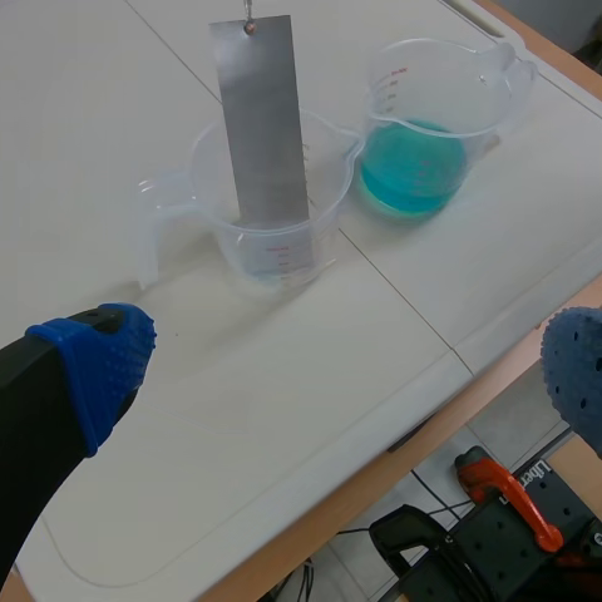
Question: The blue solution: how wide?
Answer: Around 0.071 m, I'd say.

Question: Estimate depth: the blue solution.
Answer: About 0.331 m from the camera.

